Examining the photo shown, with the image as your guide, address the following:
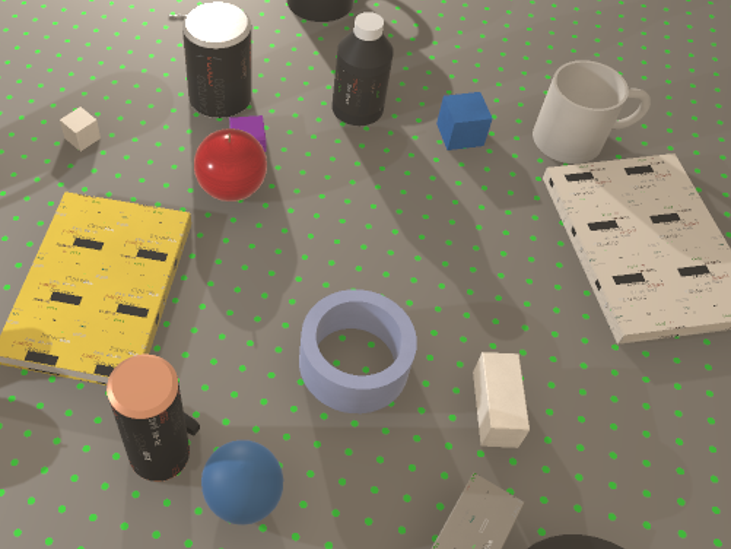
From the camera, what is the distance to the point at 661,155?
94.6cm

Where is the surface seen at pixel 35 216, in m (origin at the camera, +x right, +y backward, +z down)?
(-0.346, -0.831, -0.061)

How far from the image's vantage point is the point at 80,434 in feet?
2.306

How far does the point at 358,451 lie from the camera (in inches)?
28.58

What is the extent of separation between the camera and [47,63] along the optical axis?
963 mm

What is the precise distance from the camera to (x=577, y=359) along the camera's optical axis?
0.805 m

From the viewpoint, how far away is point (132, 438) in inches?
24.20

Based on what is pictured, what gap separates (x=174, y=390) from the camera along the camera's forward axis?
595mm

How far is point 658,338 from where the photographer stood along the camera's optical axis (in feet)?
2.716

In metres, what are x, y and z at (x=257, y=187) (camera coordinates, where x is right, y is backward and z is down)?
(-0.112, -0.850, -0.090)

